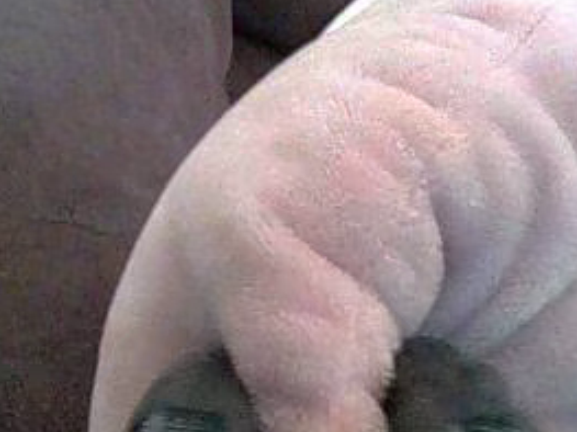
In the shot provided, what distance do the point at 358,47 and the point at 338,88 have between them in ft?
0.03

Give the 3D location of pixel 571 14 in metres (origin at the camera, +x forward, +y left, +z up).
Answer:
(0.121, -0.037, 0.026)

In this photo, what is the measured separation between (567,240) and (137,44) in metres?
0.23

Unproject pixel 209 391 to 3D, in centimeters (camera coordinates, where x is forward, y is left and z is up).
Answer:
(7.8, 0.7, -1.6)

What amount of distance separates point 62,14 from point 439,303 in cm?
21.8

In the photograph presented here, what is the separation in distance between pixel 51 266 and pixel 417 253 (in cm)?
15.0

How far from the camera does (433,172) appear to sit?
0.10 meters

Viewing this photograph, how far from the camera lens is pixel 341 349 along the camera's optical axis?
0.269ft

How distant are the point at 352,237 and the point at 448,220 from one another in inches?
0.50

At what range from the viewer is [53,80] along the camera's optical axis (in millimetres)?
262

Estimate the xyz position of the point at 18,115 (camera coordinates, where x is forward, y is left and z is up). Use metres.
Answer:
(0.243, 0.073, 0.027)

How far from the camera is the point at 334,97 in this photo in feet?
0.33

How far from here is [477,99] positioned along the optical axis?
0.341 feet

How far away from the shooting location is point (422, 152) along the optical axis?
0.10 metres

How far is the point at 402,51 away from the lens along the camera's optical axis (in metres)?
0.11

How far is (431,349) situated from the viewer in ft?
0.30

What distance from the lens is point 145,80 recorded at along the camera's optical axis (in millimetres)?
309
